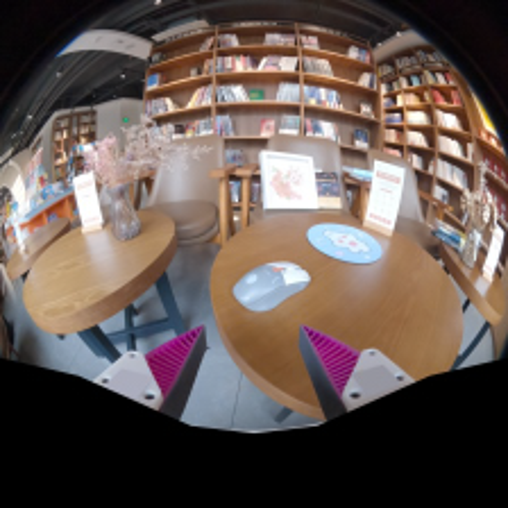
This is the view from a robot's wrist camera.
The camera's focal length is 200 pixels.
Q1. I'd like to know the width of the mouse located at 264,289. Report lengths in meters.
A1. 0.062 meters

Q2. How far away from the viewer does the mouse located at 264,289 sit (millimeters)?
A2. 278 millimeters

